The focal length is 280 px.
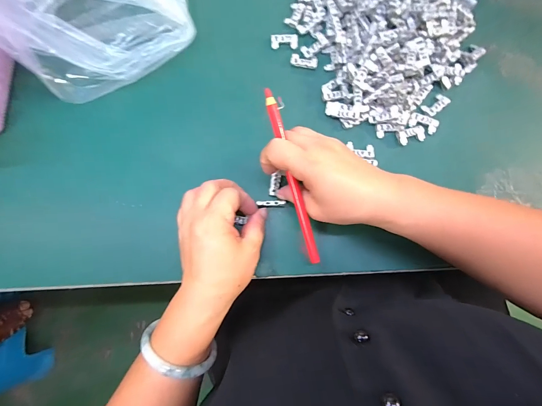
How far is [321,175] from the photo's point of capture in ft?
0.737

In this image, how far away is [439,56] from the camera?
12.04 inches

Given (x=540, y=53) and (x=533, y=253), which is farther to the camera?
(x=540, y=53)

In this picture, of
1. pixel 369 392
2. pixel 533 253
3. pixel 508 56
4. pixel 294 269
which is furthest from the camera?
pixel 508 56

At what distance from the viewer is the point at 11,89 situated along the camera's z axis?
31.7cm

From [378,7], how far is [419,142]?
15.9 cm

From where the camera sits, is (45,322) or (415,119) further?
(45,322)

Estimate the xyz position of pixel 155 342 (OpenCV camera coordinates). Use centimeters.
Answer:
(-9.9, 12.1, 23.9)

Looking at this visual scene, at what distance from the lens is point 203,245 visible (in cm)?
23.1

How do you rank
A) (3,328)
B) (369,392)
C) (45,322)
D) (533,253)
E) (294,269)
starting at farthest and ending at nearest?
1. (45,322)
2. (3,328)
3. (294,269)
4. (533,253)
5. (369,392)

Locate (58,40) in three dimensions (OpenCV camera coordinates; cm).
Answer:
(-21.4, -16.4, 27.9)

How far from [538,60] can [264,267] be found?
40.4 cm

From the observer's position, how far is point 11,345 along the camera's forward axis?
0.798 m

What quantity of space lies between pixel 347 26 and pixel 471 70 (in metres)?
0.152

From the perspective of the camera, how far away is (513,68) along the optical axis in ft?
1.069

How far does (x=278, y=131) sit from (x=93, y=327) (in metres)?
1.186

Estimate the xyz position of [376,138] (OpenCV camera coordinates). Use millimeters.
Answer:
(119, -73, 311)

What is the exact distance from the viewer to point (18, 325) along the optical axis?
2.604 ft

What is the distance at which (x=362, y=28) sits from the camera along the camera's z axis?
316 mm

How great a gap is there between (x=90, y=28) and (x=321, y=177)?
0.330 m

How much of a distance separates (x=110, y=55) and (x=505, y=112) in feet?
1.449

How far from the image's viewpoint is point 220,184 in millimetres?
269
